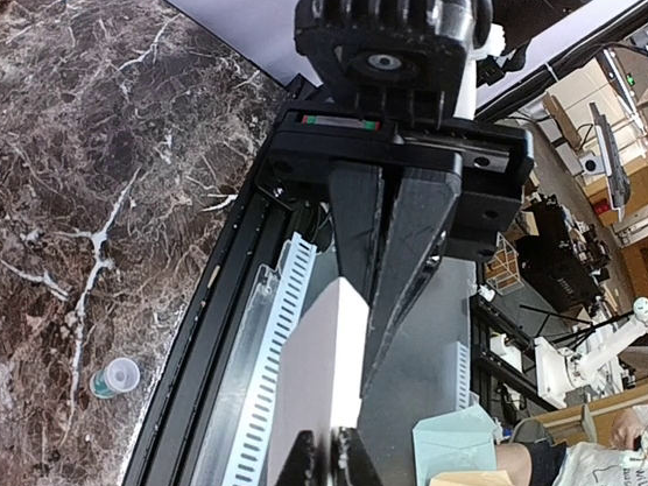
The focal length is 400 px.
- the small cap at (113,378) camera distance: 23 cm
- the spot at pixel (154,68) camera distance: 47 cm
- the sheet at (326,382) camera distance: 10 cm
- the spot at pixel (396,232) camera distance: 13 cm
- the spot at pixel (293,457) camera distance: 8 cm
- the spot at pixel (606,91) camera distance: 401 cm
